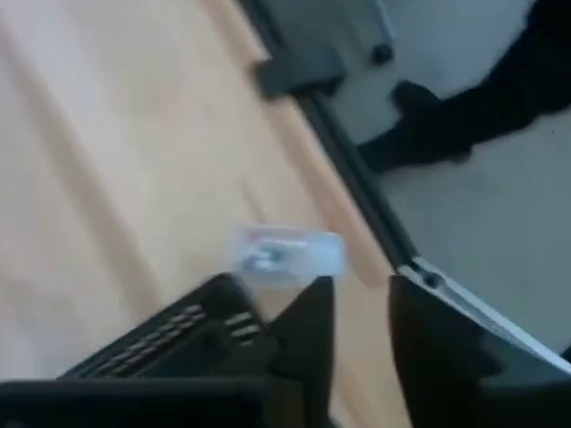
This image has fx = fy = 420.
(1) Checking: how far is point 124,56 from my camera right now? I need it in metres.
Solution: 0.273 m
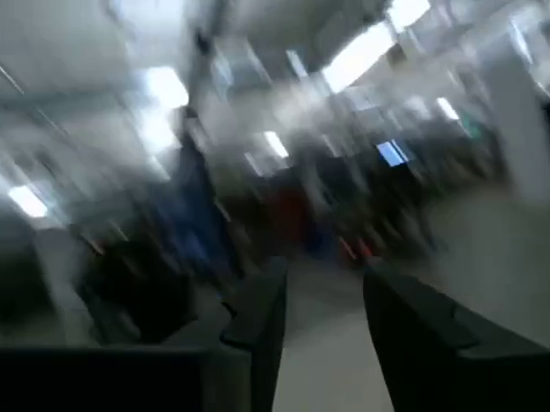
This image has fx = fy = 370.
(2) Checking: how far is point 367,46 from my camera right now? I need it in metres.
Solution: 2.971 m
